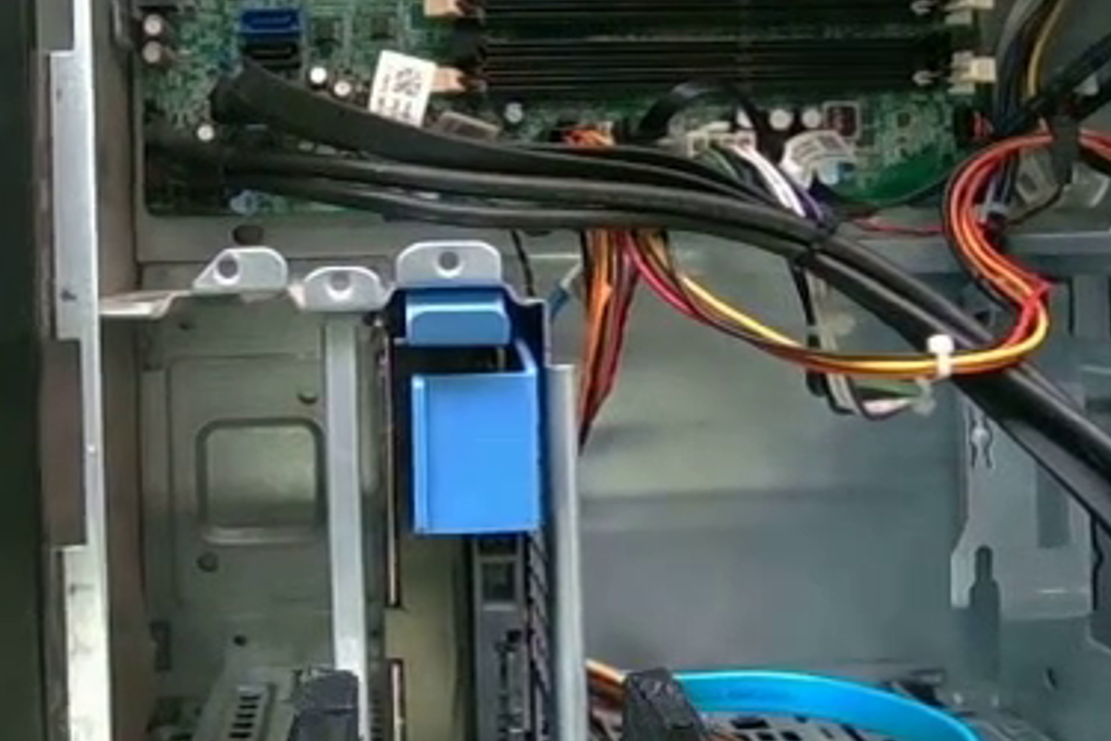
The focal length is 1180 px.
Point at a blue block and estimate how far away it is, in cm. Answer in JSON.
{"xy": [472, 422], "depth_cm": 19.4}
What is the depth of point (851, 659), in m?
0.357
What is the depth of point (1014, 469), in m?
0.299
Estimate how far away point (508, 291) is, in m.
0.196
